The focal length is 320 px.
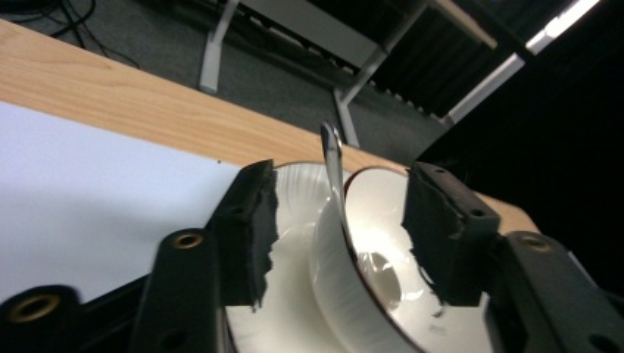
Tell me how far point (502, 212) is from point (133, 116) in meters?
0.539

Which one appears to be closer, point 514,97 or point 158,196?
point 158,196

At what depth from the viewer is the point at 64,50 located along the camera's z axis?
23.1cm

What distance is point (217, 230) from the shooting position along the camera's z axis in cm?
7.6

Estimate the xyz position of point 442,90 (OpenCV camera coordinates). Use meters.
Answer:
(0.981, -0.652, 2.400)

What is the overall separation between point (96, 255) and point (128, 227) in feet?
0.066

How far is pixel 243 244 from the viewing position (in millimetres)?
76

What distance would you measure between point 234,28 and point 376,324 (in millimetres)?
1876

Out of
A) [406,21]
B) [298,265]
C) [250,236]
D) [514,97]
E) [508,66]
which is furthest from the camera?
[508,66]

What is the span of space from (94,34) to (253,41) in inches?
31.35

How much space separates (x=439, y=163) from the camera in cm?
150.3

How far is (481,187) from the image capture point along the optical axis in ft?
4.607

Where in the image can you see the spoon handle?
(336,172)

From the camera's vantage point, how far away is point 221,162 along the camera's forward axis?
0.738 feet

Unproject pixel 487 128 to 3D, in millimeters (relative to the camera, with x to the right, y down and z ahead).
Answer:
(741, -203, 1340)

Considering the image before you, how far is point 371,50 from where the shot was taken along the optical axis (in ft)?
5.366

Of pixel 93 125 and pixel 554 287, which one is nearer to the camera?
pixel 554 287

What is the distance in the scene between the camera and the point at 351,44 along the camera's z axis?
160.5 centimetres
